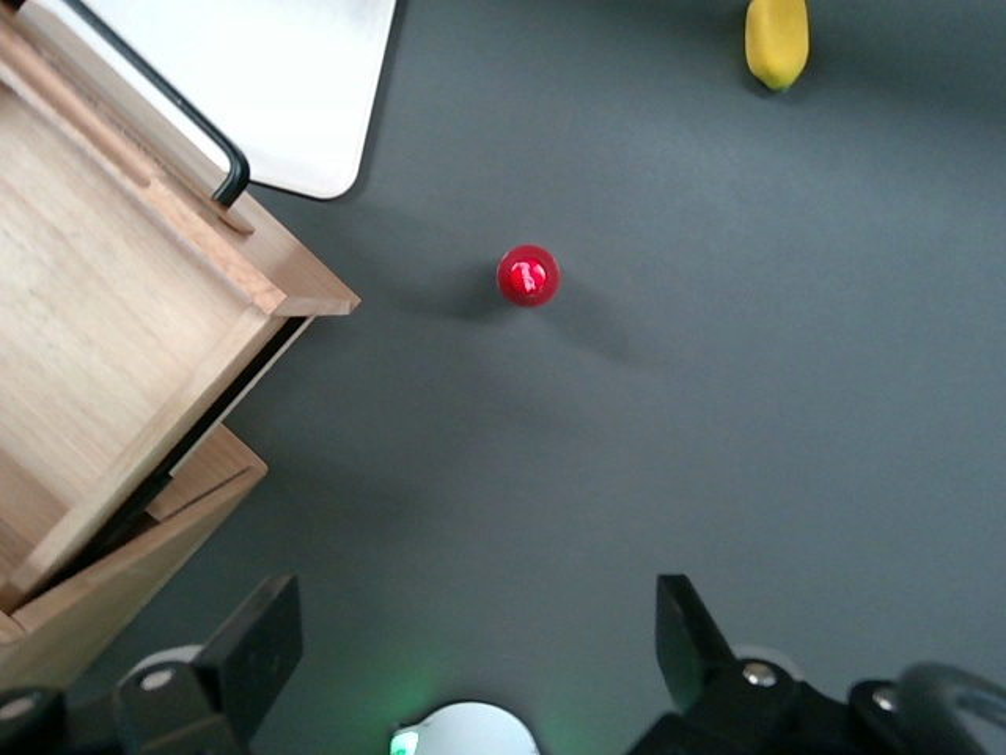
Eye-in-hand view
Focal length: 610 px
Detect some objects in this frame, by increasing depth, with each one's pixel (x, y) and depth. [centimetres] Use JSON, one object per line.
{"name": "wooden drawer cabinet", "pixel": [137, 309], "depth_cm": 41.9}
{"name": "red ball", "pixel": [528, 276], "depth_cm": 43.4}
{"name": "yellow plastic banana", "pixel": [777, 32], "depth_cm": 53.0}
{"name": "white tray", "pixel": [294, 84], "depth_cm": 58.9}

